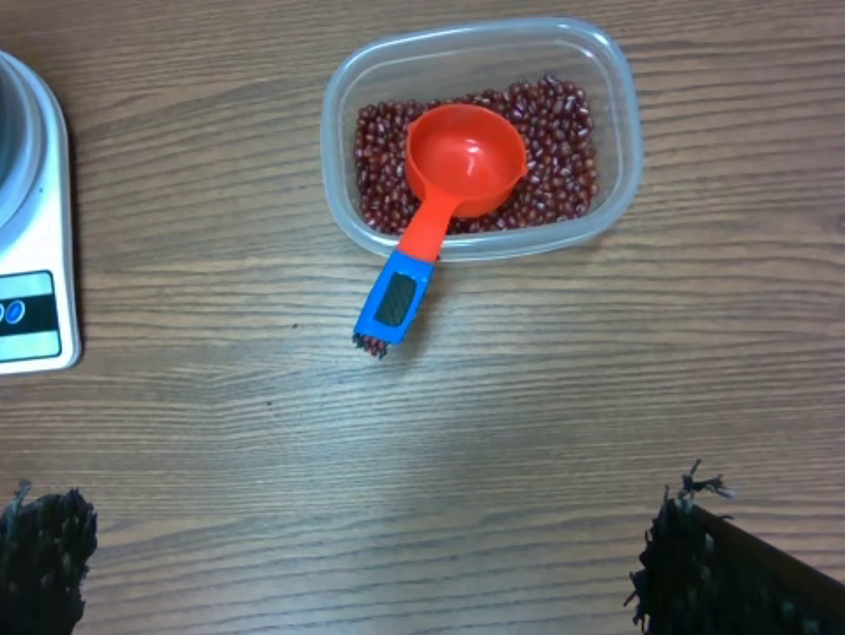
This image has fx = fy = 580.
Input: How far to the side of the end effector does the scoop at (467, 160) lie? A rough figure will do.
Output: Right 0.05 metres
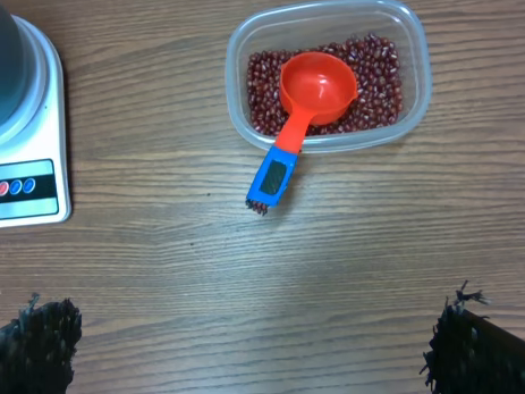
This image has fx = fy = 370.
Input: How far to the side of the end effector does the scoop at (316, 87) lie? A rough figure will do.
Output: Right 0.05 metres
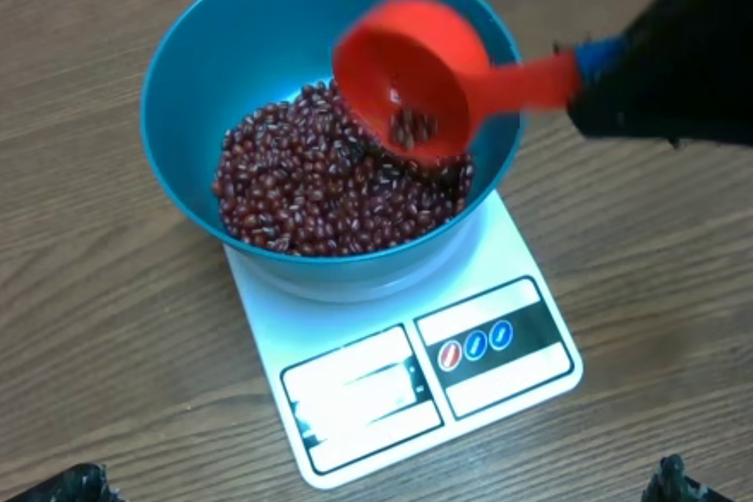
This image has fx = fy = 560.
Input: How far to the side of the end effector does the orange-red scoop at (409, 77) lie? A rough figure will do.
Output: Right 0.01 metres
